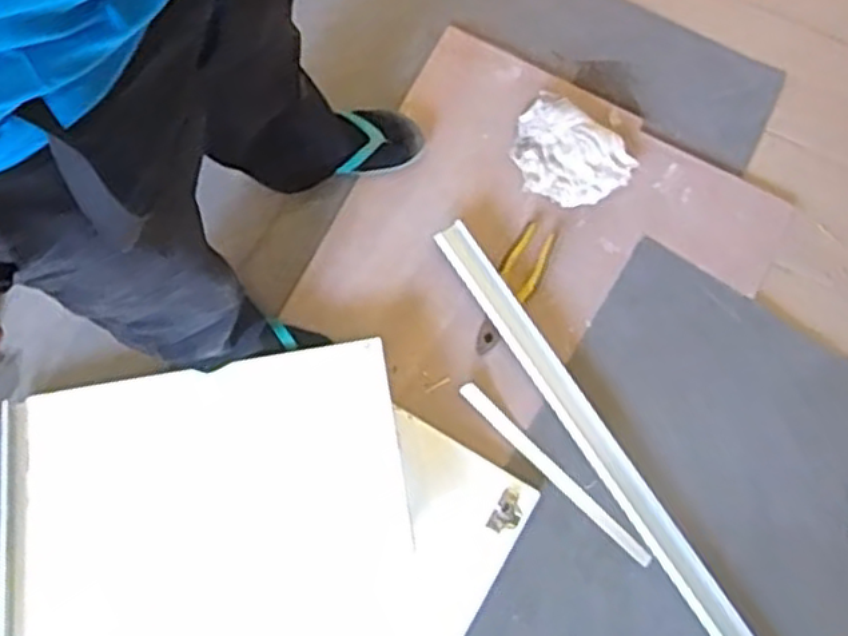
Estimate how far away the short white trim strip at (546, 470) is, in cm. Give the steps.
Opposite edges: (462, 385), (649, 566)
True size ≈ 36.4 cm
Apparent size = √((649 − 462)² + (566 − 385)²) = 260 px
Focal length ≈ 880 px
Distance from the camera = focal length × true size ÷ apparent size = 880 × 36.4 ÷ 260 = 123.2 cm
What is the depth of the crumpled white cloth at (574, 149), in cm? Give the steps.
Opposite edges: (519, 115), (623, 187)
True size ≈ 19.1 cm
Apparent size = √((623 − 519)² + (187 − 115)²) = 126 px
Distance from the camera = focal length × true size ÷ apparent size = 880 × 19.1 ÷ 126 = 133.4 cm
